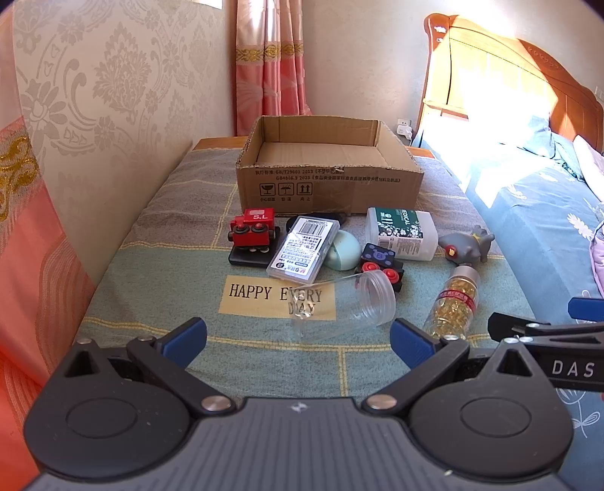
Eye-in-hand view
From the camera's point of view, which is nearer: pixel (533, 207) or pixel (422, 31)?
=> pixel (533, 207)
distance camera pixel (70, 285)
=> about 23.9 cm
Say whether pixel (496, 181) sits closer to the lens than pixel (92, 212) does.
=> nope
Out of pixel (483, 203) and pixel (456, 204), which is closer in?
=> pixel (456, 204)
